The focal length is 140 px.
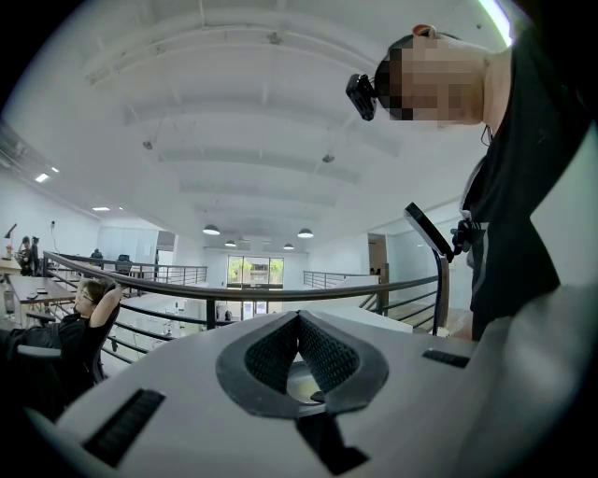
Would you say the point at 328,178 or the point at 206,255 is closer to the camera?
the point at 328,178

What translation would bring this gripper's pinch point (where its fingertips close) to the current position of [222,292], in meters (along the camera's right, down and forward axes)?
(-0.613, 0.364, 0.908)

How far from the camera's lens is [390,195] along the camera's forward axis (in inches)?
117.67

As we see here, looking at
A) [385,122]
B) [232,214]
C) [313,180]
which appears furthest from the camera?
[232,214]

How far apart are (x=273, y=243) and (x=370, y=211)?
5.41 metres

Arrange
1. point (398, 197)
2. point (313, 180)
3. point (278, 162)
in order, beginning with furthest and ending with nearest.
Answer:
point (313, 180) → point (278, 162) → point (398, 197)

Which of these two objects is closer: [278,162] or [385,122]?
[385,122]

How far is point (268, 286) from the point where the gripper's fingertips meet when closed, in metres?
7.87

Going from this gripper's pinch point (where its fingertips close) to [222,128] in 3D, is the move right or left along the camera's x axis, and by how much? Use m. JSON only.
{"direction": "left", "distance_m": 1.606}

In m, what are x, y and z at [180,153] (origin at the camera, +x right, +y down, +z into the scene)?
(-3.004, -2.229, 2.655)

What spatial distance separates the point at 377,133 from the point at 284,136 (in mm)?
1979

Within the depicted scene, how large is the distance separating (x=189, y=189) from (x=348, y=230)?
5667mm

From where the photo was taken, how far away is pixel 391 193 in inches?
115.85

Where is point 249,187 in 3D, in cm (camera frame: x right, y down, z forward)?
(-165.9, -179.4, 443.6)

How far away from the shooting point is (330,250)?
20.407ft

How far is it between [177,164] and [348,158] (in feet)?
15.43

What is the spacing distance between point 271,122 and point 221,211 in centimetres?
422.5

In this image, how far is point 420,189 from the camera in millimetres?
2239

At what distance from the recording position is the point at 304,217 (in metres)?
6.42

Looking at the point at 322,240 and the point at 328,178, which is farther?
the point at 322,240

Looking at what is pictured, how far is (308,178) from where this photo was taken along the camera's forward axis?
414.5 cm

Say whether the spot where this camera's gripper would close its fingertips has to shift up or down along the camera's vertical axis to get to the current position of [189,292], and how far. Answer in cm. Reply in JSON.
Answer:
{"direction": "down", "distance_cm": 34.7}

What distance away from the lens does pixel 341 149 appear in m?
3.01

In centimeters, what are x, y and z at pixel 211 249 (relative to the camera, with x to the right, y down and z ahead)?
(-442.9, 46.6, 656.1)

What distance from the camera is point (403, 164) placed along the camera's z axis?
100.71 inches

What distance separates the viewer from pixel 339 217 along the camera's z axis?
506.7 cm

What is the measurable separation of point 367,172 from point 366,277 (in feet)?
9.71
